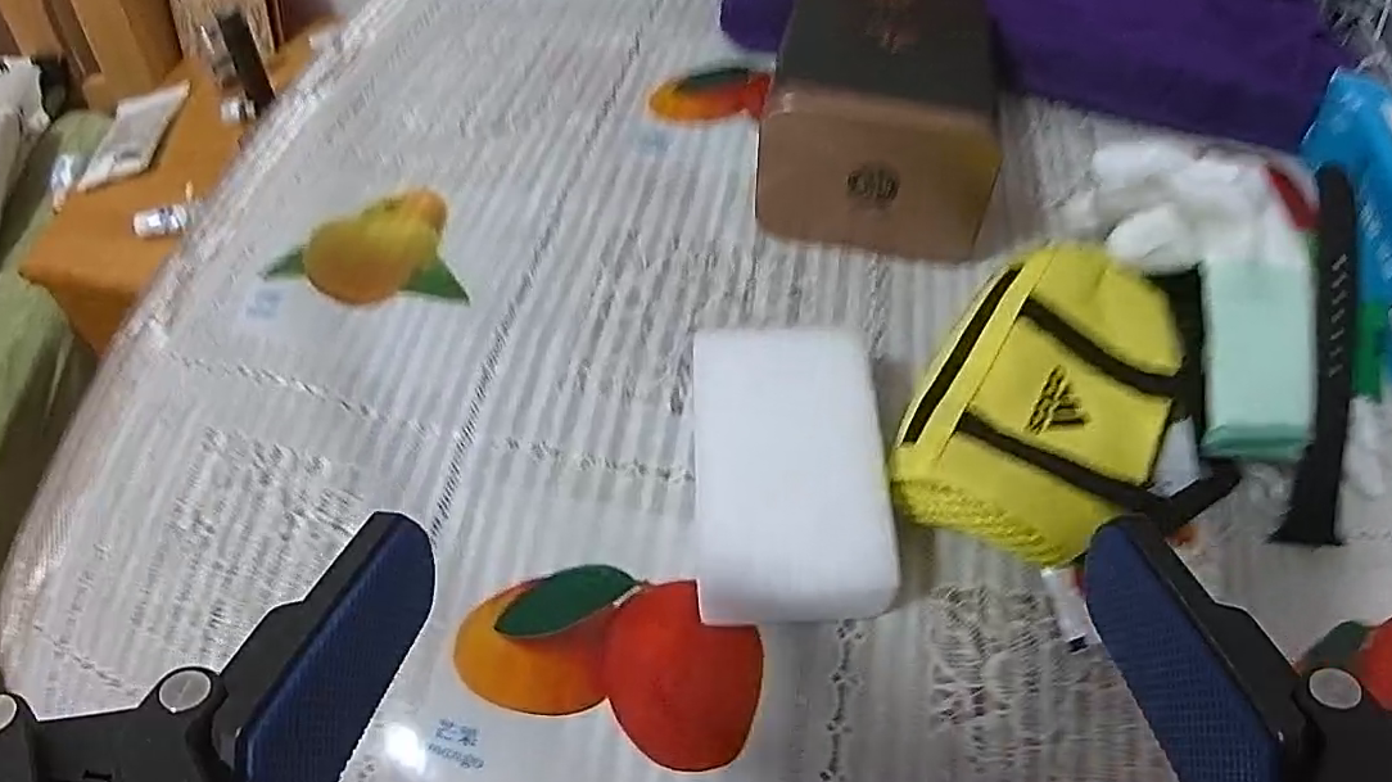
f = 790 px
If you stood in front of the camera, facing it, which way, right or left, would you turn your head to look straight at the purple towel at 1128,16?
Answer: left
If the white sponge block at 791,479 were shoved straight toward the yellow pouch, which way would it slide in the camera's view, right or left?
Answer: right
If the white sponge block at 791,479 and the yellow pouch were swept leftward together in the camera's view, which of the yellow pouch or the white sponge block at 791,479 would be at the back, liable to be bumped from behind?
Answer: the yellow pouch
